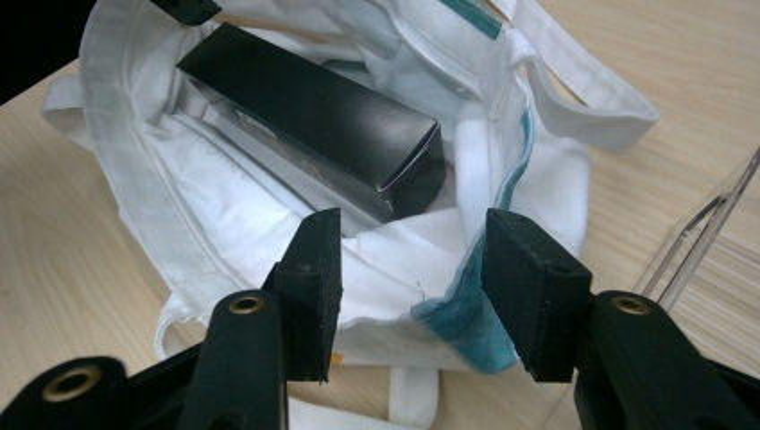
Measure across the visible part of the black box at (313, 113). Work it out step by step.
Physical size: about 7.6 cm
Edge pixels: (283, 180), (334, 71)
Size in pixels = sqrt((334 - 283)^2 + (180 - 71)^2) = 120 px
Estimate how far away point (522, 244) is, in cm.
7.9
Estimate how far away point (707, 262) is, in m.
0.198
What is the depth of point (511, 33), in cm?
15.5
